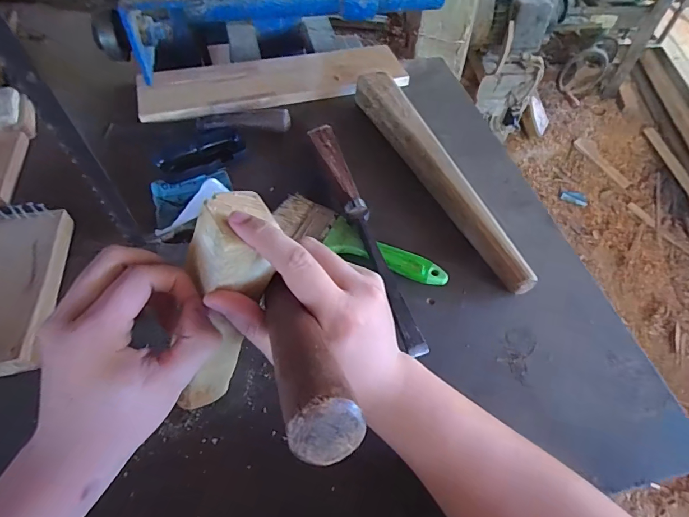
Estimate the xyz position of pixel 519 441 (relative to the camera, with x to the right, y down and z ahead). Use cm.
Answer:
(12.0, 12.4, 28.2)

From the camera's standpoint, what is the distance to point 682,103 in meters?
1.63

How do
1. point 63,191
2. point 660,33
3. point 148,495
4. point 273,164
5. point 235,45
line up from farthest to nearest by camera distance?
1. point 660,33
2. point 235,45
3. point 63,191
4. point 273,164
5. point 148,495

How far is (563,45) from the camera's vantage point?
1.67 meters

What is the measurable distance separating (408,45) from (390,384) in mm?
1163

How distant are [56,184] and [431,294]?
51.3cm

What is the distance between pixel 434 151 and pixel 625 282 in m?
1.19

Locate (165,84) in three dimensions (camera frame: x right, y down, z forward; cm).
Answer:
(-24.7, -24.0, 57.3)

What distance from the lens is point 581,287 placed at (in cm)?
42.8

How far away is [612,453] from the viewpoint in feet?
1.11

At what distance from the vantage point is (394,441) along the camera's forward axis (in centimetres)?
27.0

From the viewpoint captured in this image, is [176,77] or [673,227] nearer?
[176,77]

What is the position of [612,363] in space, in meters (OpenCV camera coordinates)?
(0.249, 0.097, 0.382)

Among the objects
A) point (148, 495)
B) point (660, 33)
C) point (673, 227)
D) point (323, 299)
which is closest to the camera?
point (323, 299)

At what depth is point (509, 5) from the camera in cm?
117.0

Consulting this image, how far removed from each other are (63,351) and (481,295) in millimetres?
353

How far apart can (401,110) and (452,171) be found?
117 mm

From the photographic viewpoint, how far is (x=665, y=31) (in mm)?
1659

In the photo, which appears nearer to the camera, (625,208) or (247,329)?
(247,329)

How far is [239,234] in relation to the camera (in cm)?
23.8

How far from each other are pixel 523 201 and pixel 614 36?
1705mm

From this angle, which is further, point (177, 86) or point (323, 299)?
point (177, 86)

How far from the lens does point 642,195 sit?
60.39 inches
